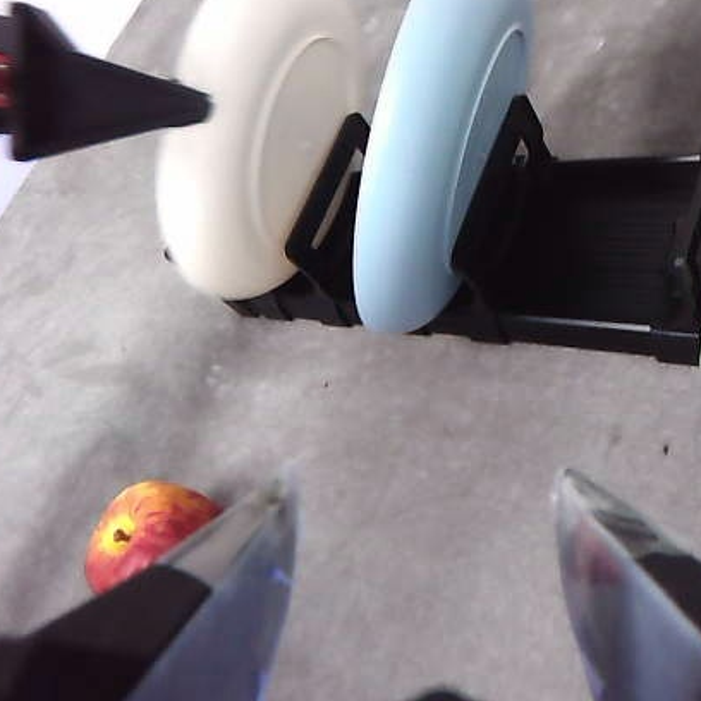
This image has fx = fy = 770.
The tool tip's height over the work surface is 0.23 m.
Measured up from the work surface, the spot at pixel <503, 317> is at 0.02 m.
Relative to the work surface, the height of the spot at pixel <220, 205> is 0.13 m.
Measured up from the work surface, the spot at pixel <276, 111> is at 0.14 m.
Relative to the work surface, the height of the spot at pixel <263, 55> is 0.16 m.
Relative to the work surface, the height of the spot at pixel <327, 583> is 0.00 m.
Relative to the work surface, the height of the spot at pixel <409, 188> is 0.15 m.
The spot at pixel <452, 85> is 0.16 m above the work surface.
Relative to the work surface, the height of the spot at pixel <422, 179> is 0.15 m.
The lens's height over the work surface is 0.34 m.
